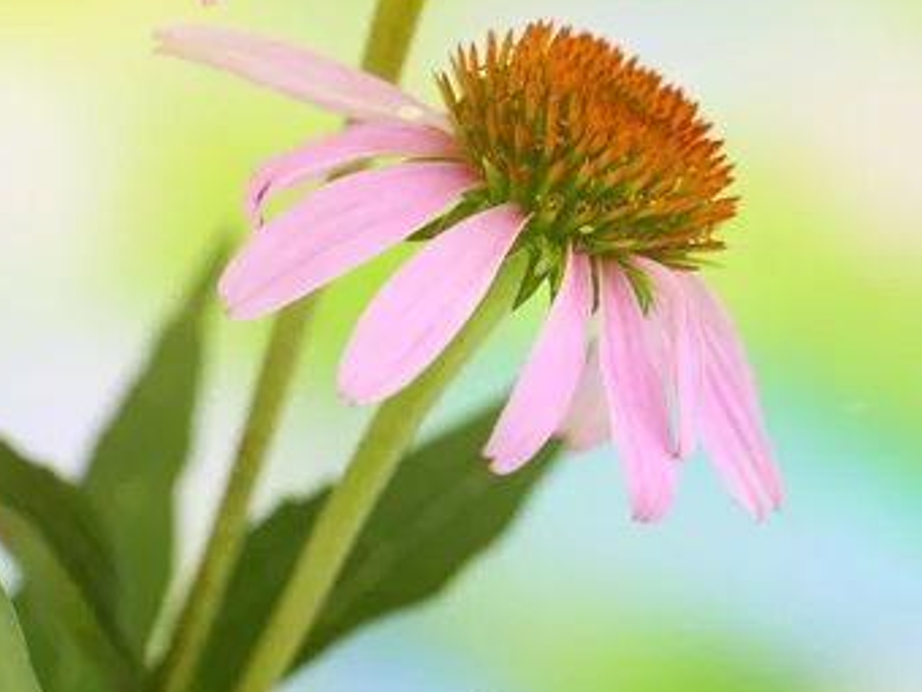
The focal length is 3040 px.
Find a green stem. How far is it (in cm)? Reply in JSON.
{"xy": [250, 446], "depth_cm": 36.0}
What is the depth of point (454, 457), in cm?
42.0
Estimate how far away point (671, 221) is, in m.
0.341
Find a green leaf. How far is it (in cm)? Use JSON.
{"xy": [134, 544], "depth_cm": 42.4}
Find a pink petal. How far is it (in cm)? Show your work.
Position in the image: (294, 74)
Opposite edges: (155, 31), (446, 120)
Apparent size = √((446 − 155)² + (120 − 31)²) = 304 px
Actual size ≈ 3.4 cm
Depth = focal length × actual size / apparent size = 3040 × 3.4 / 304 = 34.0 cm
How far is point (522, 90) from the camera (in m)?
0.340
